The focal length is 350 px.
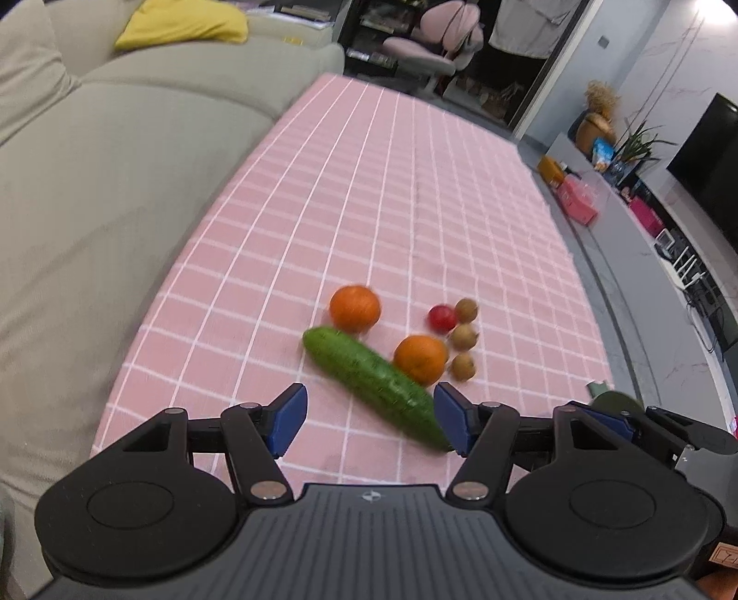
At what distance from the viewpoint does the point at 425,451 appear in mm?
275

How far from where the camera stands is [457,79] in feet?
10.46

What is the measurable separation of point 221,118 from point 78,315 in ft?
1.48

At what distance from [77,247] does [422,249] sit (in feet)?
1.37

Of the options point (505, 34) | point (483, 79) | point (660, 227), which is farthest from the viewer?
point (483, 79)

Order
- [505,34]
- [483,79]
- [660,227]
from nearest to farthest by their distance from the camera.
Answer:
[660,227] → [505,34] → [483,79]

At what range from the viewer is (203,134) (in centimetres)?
46.8

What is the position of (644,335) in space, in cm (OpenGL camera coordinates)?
(133.5, -13.4, -128.1)

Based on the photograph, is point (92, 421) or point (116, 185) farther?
point (116, 185)

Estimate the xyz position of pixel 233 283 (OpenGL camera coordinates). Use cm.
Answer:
(-13.2, 2.4, -31.4)

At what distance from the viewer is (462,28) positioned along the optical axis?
4.978 feet

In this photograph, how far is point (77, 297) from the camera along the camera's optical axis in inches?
9.61

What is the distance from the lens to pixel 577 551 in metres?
0.04

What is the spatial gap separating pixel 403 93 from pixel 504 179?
1769 mm

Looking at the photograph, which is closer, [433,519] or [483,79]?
[433,519]

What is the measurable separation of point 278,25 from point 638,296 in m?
2.07

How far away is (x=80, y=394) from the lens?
0.691 ft

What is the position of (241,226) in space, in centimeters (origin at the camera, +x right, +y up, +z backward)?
(-14.4, 9.1, -36.1)

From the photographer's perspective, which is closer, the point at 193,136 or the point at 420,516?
the point at 420,516

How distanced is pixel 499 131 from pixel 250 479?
307.4 centimetres

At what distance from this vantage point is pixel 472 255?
46.6cm

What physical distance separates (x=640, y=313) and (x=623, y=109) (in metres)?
1.70

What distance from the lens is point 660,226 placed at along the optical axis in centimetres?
142.5
